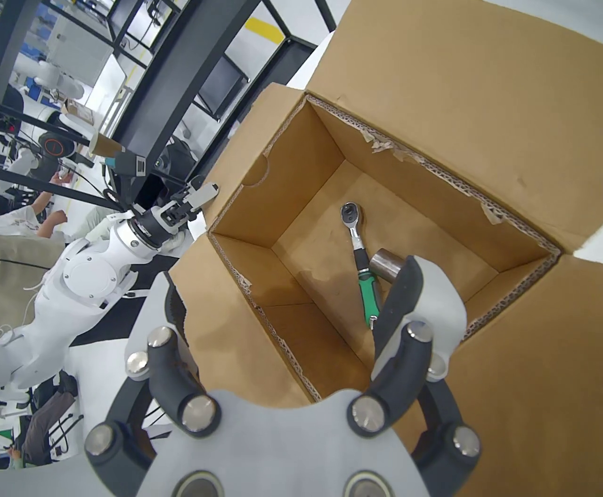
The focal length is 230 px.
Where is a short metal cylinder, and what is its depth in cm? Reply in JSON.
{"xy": [386, 264], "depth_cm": 31.3}
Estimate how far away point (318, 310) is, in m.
0.385
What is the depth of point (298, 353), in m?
0.258
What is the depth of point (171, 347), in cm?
7.4
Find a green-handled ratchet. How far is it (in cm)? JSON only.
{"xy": [350, 211], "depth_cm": 37.1}
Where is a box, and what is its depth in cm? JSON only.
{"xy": [457, 119], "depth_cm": 17.3}
